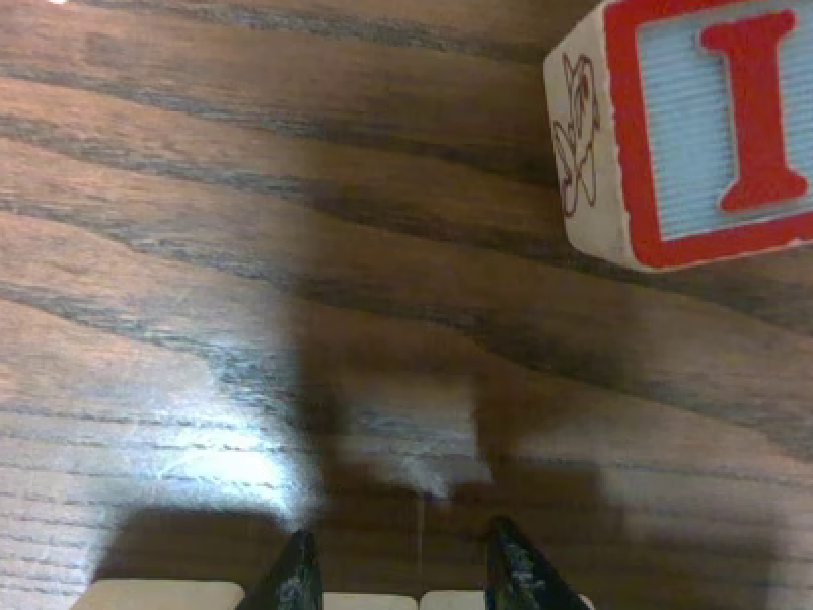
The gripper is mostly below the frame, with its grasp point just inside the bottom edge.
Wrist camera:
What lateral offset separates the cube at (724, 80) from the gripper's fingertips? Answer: The side-to-side move that centers the gripper on the cube at (724, 80) is 3.6 cm to the right.
